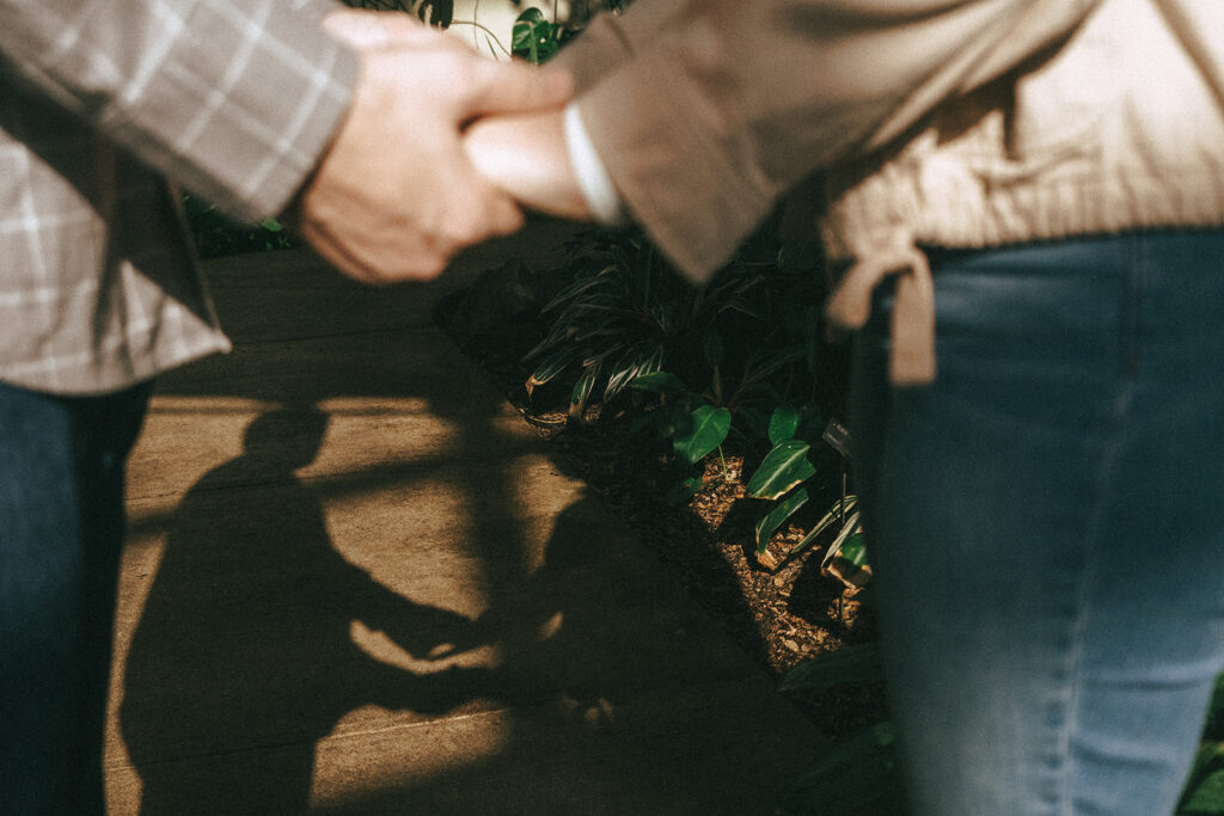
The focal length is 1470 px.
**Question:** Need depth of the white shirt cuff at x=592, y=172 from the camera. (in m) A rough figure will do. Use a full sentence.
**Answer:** The distance from the camera to the white shirt cuff at x=592, y=172 is 0.92 metres.

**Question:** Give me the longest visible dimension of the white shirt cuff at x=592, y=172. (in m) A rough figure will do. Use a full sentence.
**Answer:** A ruler laid along the white shirt cuff at x=592, y=172 would read about 0.08 metres.

